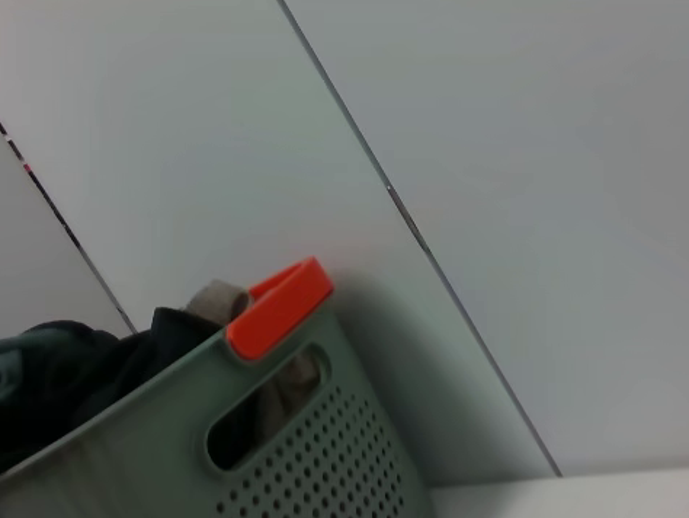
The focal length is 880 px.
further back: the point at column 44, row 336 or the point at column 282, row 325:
the point at column 44, row 336
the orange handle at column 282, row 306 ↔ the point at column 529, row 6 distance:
20.6 centimetres
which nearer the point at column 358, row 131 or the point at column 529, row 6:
the point at column 529, row 6
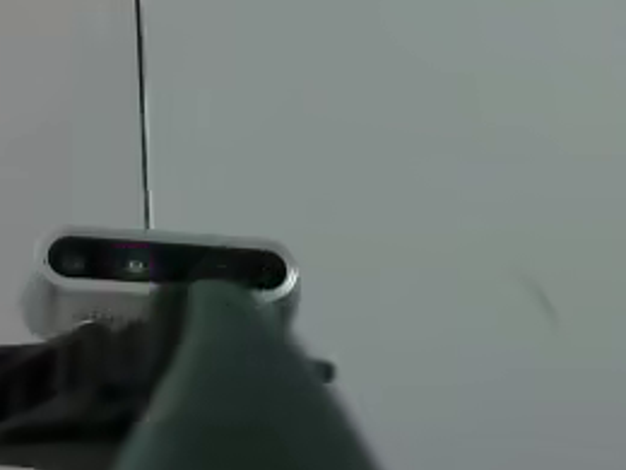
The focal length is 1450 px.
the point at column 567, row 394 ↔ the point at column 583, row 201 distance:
12.0 centimetres
